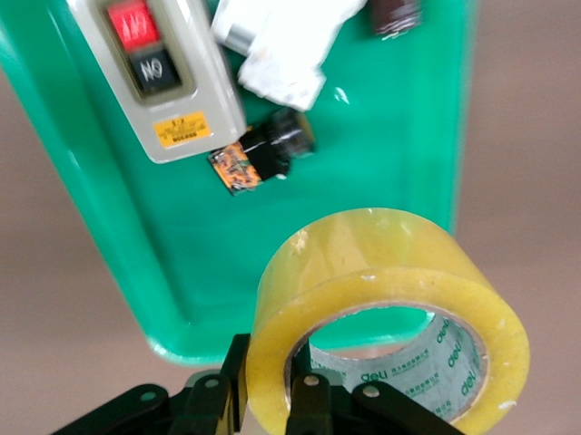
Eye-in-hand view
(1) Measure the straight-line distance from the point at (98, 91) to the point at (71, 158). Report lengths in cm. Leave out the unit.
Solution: 4.7
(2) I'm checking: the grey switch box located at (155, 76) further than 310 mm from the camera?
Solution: Nope.
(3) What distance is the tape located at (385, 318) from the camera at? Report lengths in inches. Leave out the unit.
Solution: 12.9
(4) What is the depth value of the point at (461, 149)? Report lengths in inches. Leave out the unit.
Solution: 10.2
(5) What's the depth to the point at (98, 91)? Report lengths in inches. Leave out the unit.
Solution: 9.1
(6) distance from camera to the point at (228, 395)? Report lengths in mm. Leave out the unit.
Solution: 114
